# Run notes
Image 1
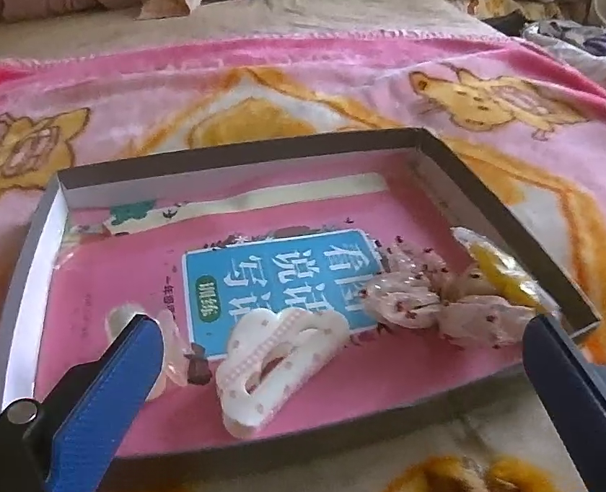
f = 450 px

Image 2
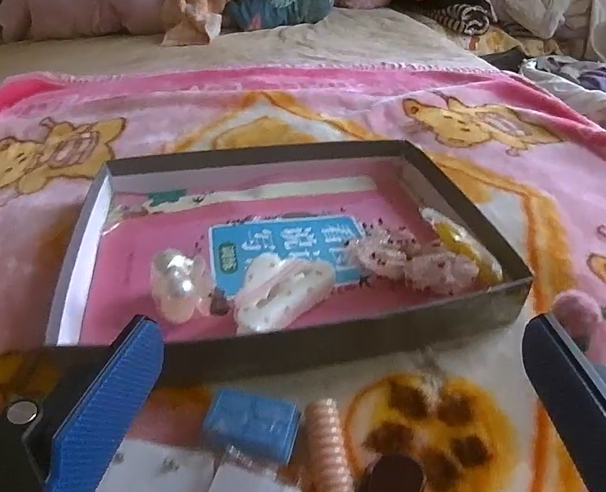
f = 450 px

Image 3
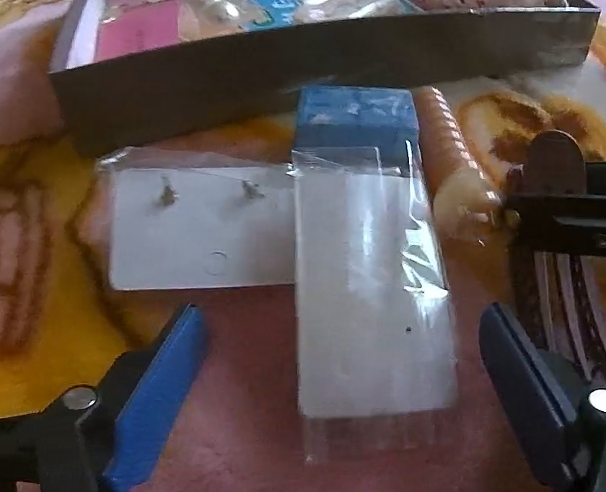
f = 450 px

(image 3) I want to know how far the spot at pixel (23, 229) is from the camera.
~5.7 in
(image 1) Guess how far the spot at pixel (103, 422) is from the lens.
~3.2 in
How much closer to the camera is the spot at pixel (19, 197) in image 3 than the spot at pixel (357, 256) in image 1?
5.0 in
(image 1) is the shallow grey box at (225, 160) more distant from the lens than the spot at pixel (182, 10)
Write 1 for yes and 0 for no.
0
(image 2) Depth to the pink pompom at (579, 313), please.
~9.8 in
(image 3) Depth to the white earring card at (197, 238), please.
~5.0 in
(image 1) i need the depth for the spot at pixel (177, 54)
~22.2 in
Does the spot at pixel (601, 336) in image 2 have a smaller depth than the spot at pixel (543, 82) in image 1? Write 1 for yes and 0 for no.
1
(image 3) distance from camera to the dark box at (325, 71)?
~6.9 in
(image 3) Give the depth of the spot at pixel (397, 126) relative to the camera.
~5.4 in
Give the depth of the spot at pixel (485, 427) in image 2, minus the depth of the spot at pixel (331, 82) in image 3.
1.5 in
